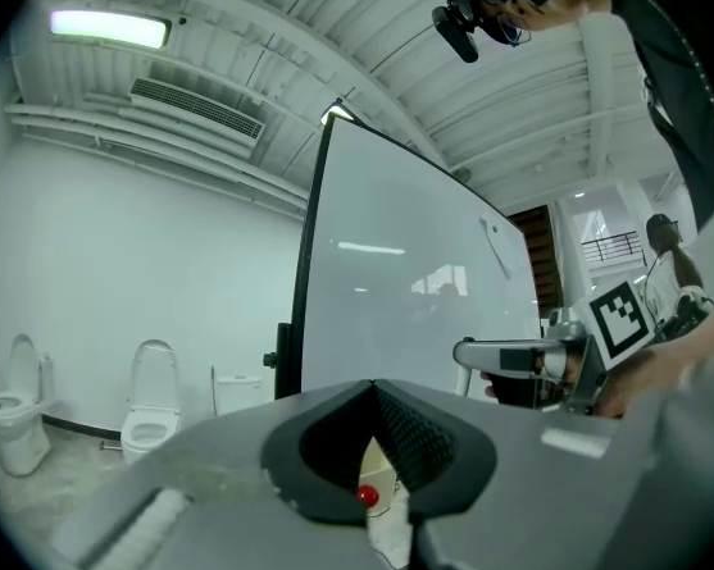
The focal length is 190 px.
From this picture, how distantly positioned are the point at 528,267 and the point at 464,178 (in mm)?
1050

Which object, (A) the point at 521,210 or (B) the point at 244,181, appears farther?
(A) the point at 521,210

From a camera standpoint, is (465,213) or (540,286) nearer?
(465,213)

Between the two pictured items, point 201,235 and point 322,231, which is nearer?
point 322,231

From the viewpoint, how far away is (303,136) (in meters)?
1.47

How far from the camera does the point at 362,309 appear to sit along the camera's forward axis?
354 mm

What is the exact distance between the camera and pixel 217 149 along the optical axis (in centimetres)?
128.1

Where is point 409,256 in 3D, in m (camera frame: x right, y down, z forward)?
(0.121, -0.065, 0.432)

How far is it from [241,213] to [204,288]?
2.792 ft

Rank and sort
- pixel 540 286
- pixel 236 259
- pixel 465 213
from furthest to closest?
pixel 540 286, pixel 236 259, pixel 465 213

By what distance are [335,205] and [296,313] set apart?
0.22m

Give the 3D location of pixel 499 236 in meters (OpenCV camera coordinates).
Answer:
(0.604, -0.206, 0.693)

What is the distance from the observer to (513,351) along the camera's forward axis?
136mm

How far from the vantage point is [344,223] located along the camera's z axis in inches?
14.66

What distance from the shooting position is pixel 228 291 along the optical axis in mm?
1659

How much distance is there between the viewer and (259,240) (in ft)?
6.19

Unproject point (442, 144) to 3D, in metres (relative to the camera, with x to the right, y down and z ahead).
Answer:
(0.777, -1.291, 1.432)

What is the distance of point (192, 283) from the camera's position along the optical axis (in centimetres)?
146.7

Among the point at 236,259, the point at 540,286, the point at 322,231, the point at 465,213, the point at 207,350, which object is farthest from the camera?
the point at 540,286

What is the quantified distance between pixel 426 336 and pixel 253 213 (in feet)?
6.95

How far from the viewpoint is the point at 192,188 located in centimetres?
149.3

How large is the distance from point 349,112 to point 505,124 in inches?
52.75

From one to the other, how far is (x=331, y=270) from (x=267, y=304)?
5.801 ft
